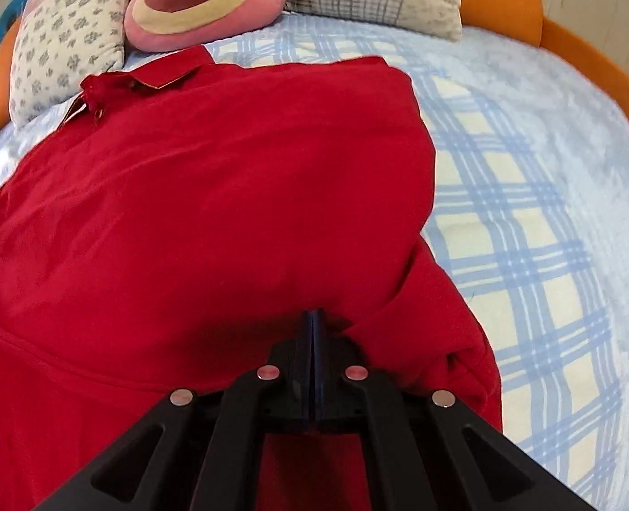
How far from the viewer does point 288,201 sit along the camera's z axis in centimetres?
12.4

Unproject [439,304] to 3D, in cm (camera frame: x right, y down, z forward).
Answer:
(4.9, 1.9, 10.0)

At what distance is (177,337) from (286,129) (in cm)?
11.8

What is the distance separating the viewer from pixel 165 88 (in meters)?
0.206

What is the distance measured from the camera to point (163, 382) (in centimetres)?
9.6

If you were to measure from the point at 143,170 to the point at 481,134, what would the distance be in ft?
0.769

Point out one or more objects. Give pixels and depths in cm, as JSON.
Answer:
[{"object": "bed", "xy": [540, 219], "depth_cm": 13.5}, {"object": "red garment", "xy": [224, 196], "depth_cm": 12.5}]

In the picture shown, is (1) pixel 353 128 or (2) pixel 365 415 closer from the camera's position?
(2) pixel 365 415

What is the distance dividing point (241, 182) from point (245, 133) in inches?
1.45

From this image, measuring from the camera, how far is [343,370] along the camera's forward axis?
8.0 cm

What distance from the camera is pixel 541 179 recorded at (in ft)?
0.495

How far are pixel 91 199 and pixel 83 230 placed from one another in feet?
0.066

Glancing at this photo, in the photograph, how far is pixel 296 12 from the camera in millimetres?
444

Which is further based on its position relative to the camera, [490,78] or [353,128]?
[490,78]

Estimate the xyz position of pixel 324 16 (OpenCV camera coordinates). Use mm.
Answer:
(22, -511, 431)

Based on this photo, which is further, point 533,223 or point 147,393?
point 533,223

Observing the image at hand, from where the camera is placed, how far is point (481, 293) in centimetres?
11.7

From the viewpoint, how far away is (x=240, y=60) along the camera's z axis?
0.924 ft
